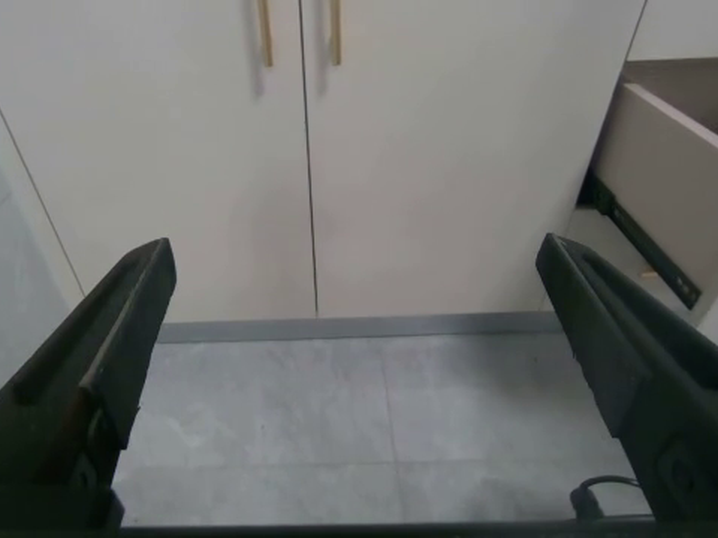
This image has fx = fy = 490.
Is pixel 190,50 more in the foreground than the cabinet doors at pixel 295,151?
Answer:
yes
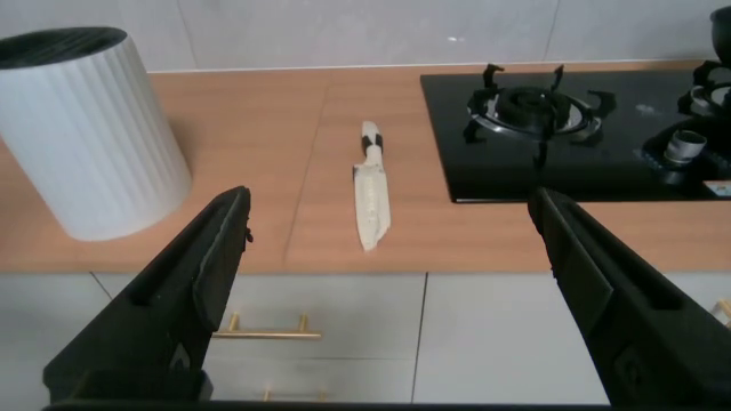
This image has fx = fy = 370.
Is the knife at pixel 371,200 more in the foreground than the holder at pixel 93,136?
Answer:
no
